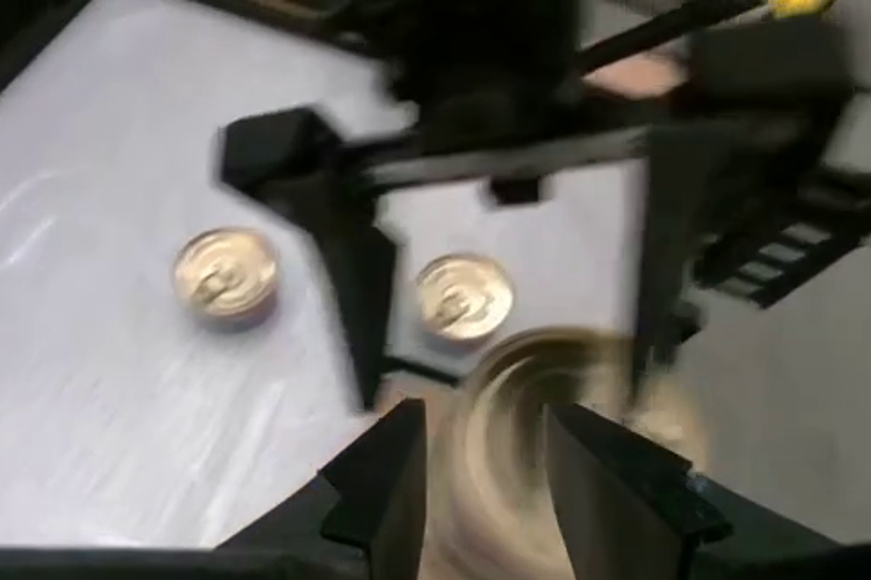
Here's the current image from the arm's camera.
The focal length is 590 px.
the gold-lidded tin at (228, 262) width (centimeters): 8.5
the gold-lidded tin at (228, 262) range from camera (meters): 0.501
